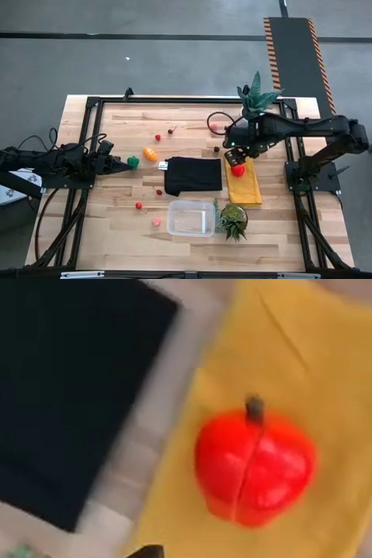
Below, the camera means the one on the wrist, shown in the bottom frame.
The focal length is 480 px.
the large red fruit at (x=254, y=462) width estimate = 0.057m
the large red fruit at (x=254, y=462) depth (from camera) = 0.222m
